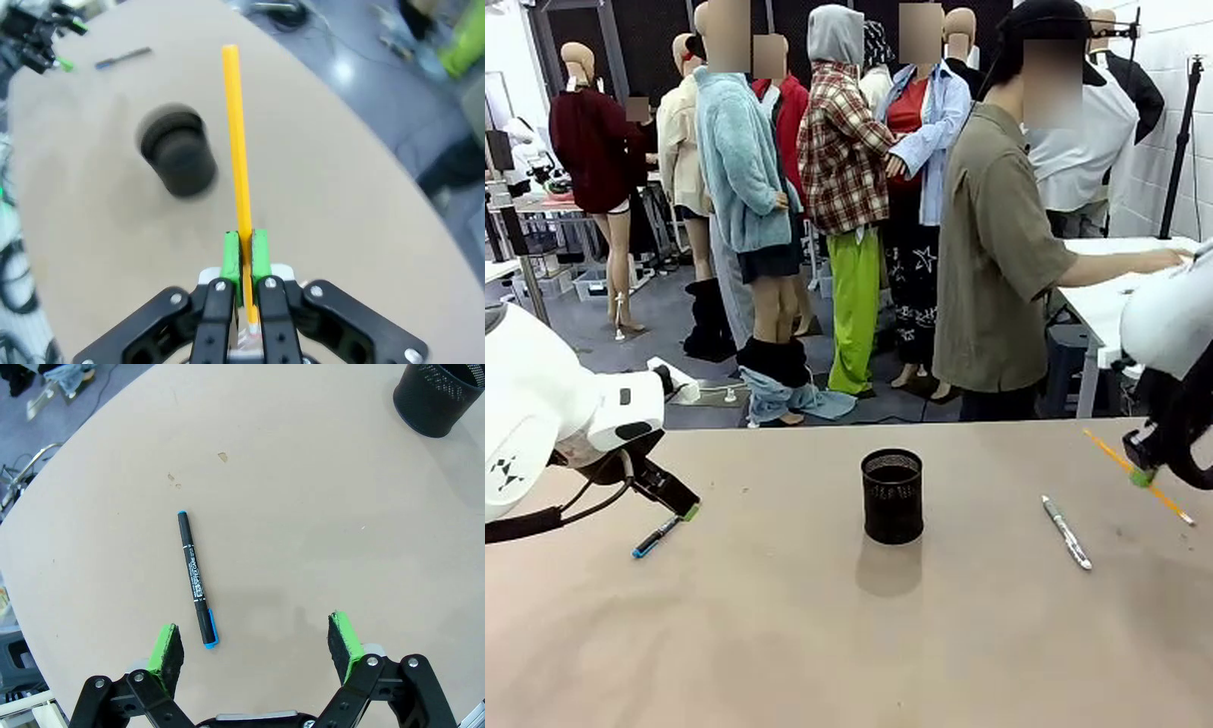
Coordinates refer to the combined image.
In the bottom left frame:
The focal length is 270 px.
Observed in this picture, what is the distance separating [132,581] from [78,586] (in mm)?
79

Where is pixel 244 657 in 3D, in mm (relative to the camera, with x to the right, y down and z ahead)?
(2, 100, 243)

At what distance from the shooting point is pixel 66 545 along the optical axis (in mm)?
290

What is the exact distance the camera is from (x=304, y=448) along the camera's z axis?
9.95 inches

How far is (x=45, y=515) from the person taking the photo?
0.301 metres

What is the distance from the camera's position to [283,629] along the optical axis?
0.787 ft

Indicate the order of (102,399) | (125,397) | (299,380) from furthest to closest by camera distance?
(102,399), (125,397), (299,380)

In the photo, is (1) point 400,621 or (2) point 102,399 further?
(2) point 102,399

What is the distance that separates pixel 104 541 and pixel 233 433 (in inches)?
7.16

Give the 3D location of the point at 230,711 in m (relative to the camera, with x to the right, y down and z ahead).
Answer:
(-0.012, 0.160, 0.240)

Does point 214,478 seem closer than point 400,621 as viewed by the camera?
No

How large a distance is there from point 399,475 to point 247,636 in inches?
8.43

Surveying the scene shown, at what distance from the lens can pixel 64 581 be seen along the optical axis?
0.938 feet

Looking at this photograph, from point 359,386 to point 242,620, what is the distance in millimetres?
280

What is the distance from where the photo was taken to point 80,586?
28.1cm

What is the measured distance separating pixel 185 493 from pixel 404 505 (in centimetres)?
21.7

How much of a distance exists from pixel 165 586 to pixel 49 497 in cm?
21.9

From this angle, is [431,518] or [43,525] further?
[43,525]

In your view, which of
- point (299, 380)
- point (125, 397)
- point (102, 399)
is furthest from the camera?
point (102, 399)

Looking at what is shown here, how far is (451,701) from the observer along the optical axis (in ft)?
0.651

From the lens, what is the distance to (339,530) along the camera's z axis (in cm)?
24.0

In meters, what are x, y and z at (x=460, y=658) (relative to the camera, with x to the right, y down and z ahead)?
(0.226, 0.112, 0.204)

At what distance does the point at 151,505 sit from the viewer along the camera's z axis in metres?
0.274
